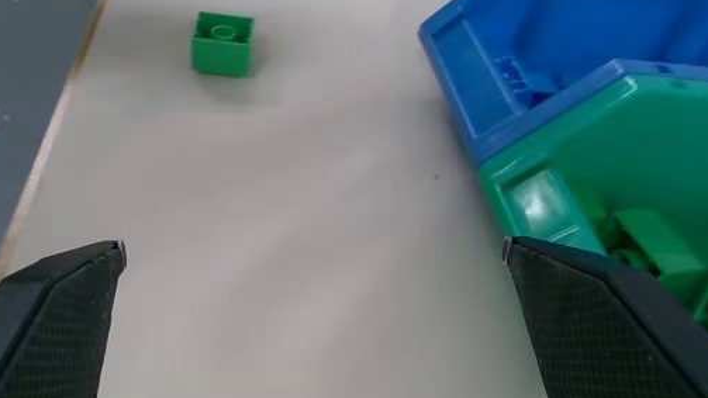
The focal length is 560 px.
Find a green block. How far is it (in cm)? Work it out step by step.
Pixel: (223, 37)
Edges: (191, 41), (252, 47)
Span in the image = sqrt((252 - 191)^2 + (47 - 41)^2) = 61 px
True span ≈ 3.2 cm
Depth = focal length * true span / span in the image = 560 * 3.2 / 61 = 29.4 cm
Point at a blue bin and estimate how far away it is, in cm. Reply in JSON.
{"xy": [551, 27], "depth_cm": 31.8}
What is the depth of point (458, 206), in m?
0.262
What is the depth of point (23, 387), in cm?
6.2
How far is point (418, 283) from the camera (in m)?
0.227
